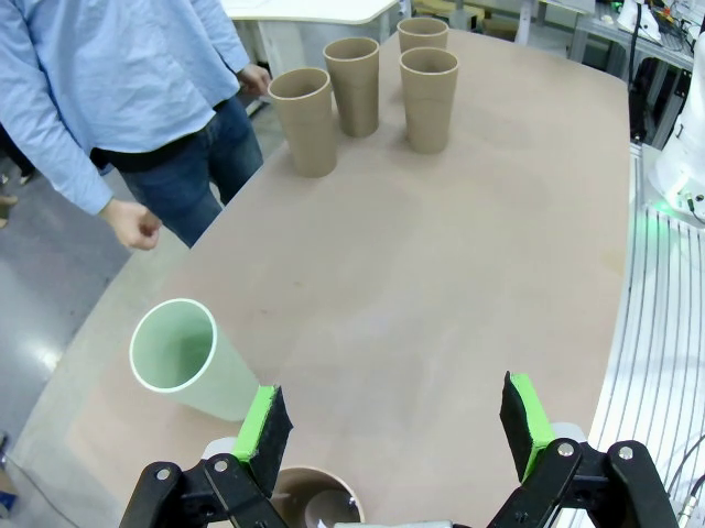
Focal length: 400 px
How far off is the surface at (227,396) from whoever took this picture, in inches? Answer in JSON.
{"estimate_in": 14.2}
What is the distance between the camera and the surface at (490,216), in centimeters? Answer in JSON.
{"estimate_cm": 55.6}
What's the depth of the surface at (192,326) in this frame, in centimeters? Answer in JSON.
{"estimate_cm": 36.3}
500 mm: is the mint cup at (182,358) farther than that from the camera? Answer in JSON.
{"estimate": false}
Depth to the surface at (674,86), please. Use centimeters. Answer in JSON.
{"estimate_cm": 141.3}
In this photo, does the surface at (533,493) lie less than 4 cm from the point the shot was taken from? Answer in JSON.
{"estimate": false}
